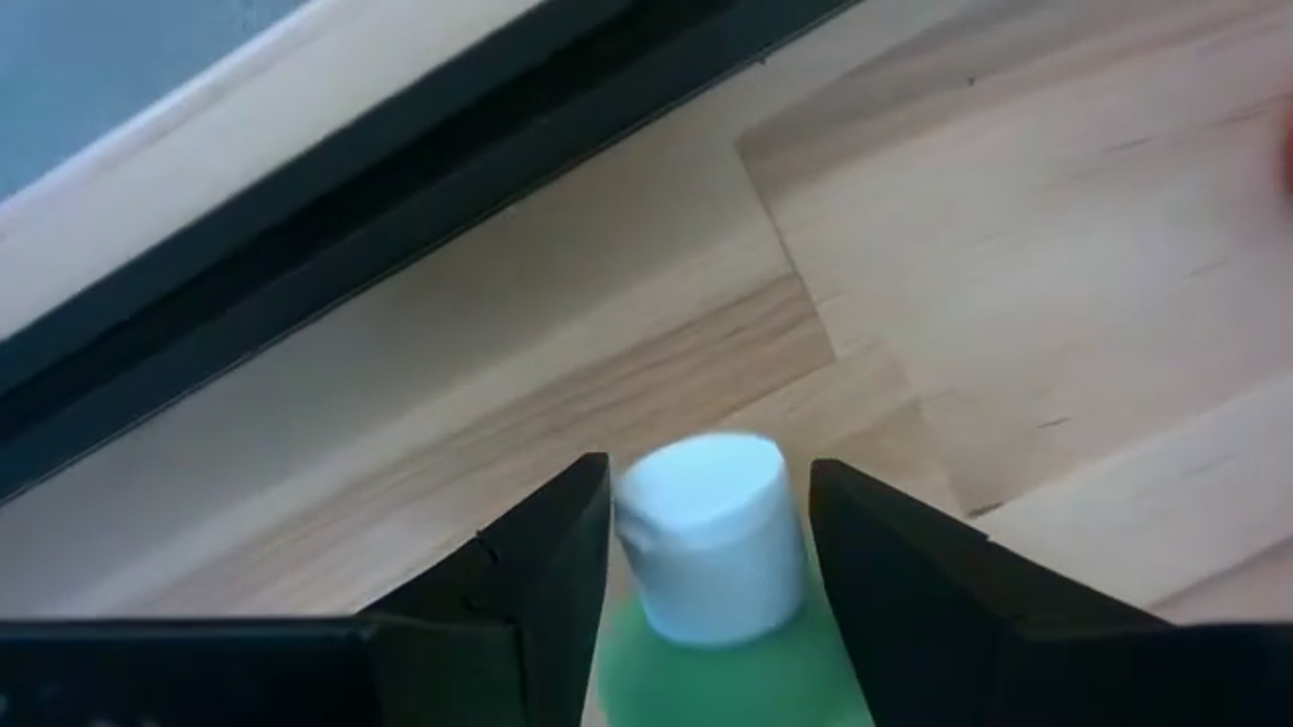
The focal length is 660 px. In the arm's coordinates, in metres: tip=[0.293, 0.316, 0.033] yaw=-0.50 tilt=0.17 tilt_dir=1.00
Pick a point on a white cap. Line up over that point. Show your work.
White cap: at (704, 530)
Going straight down, the gripper lands at: (712, 483)
Offset right in the picture ≈ -0.002 m
Offset up in the picture ≈ -0.002 m
Picture right, in the arm's axes = (cos(yaw), sin(yaw)) = (cos(-0.50), sin(-0.50)) = (0.878, -0.479)
Picture up, in the arm's axes = (-sin(yaw), cos(yaw)) = (0.479, 0.878)
Move = offset right · picture right + offset up · picture up = -0.002 · (0.878, -0.479) + (-0.002) · (0.479, 0.878) = (-0.003, -0.001) m
Target = tip + move = (0.293, 0.316) + (-0.003, -0.001) = (0.290, 0.315) m
Length of the move = √((-0.003)² + (-0.001)²) = 0.003 m
Lined up before moving (within 0.02 m)? 0.003 < 0.02, so yes
